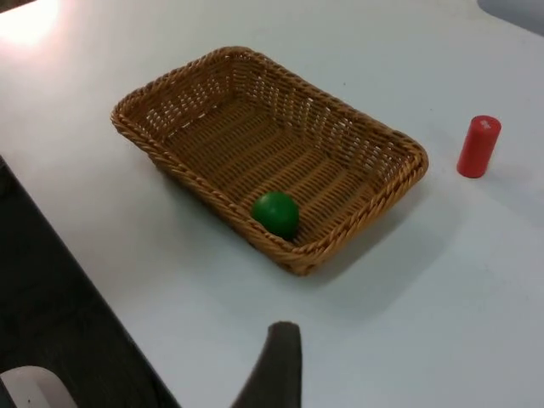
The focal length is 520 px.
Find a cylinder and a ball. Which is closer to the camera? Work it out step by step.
Cylinder: at (478, 147), depth ≈ 51.5 cm
Ball: at (276, 213), depth ≈ 45.3 cm
Compare the depths: 45.3 < 51.5
Answer: ball
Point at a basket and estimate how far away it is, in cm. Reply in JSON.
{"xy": [336, 105], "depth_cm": 53.6}
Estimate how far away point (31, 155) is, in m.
0.594
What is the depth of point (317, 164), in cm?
55.6
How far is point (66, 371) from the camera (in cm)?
121.7
